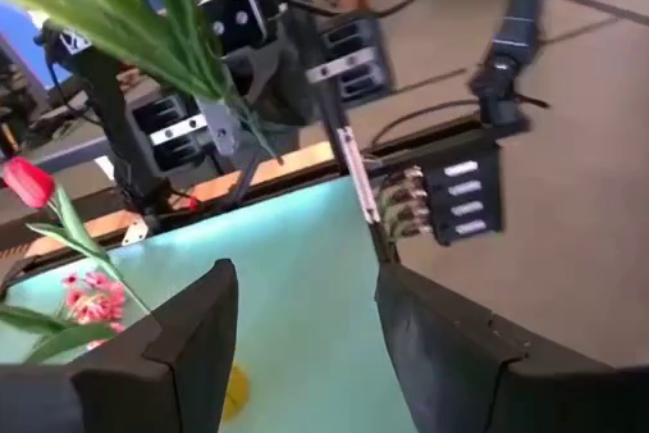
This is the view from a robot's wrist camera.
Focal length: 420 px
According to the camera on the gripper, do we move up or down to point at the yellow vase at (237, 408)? down
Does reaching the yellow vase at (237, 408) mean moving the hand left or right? left
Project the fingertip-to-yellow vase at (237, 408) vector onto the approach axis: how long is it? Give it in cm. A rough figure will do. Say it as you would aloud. twenty-five centimetres
